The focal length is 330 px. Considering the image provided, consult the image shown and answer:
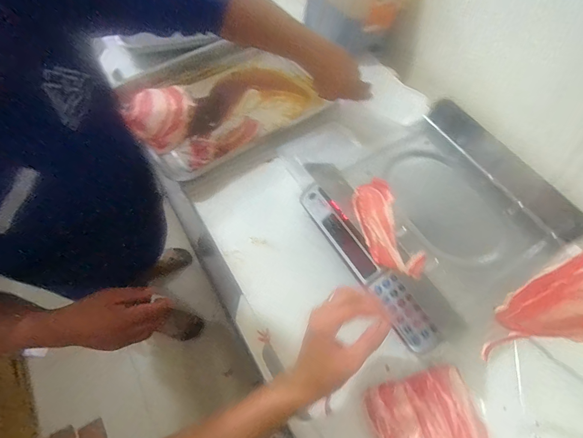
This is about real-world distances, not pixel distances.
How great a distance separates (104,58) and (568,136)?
108.0 centimetres

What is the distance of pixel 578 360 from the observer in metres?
0.616

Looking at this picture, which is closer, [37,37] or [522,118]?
[37,37]

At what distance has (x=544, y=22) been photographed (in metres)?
0.648

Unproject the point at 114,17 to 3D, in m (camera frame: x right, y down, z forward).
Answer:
(-0.318, -0.363, 0.603)

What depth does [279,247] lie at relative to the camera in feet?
2.165

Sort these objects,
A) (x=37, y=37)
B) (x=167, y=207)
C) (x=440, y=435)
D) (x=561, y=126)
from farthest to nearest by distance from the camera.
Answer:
(x=167, y=207) → (x=561, y=126) → (x=440, y=435) → (x=37, y=37)

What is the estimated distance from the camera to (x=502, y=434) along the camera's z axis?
1.778ft

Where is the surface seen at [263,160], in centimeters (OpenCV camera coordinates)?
(-6.3, -13.0, 73.8)

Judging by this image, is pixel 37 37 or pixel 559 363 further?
pixel 559 363

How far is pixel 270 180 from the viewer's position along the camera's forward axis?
0.715 metres

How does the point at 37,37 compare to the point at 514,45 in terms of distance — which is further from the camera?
the point at 514,45

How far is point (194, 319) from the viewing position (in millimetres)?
1488

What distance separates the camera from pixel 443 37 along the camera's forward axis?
820 mm

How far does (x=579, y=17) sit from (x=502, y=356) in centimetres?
61.6

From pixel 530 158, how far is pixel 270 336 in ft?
2.321

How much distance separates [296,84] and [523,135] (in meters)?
0.539

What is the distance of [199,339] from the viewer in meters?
1.518

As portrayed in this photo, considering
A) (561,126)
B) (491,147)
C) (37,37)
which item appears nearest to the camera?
(37,37)

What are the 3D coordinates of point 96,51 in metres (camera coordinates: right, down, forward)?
(-0.477, -0.408, 0.816)

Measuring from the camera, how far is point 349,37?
86.1 cm

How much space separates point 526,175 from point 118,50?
3.213ft

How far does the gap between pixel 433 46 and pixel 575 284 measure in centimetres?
75.8
